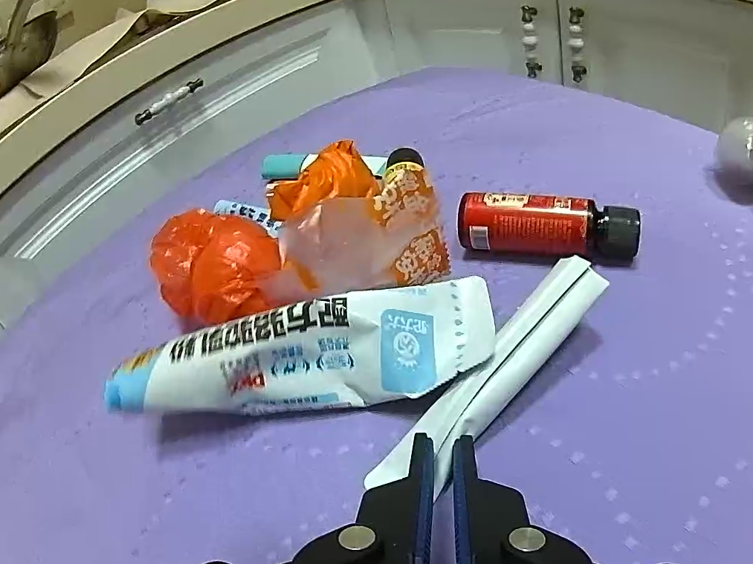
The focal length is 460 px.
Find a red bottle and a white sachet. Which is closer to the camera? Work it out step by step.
Red bottle: pixel (540, 222), depth ≈ 17.0 cm
White sachet: pixel (522, 352), depth ≈ 13.7 cm
Comparison: 13.7 < 17.0
Closer: white sachet
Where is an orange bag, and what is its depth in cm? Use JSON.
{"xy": [213, 263], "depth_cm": 15.1}
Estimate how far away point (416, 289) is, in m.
0.14
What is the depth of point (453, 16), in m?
0.63
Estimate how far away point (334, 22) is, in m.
0.68
